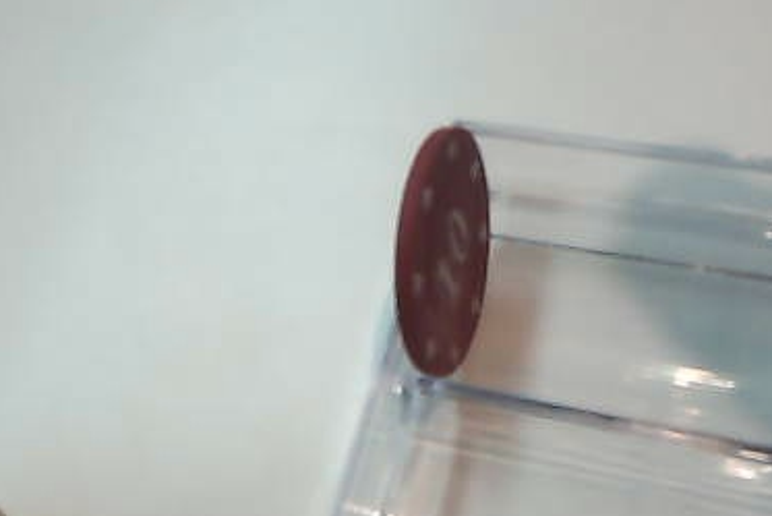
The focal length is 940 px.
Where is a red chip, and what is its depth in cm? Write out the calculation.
Position in the image: (441, 249)
Endpoints: (432, 373), (452, 127)
Span in the image = √((452 − 432)² + (373 − 127)²) = 247 px
Actual span ≈ 3.7 cm
Depth = focal length × actual span / span in the image = 940 × 3.7 / 247 = 14.1 cm
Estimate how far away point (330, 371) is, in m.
0.163
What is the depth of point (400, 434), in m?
0.155
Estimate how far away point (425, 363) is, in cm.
14.0
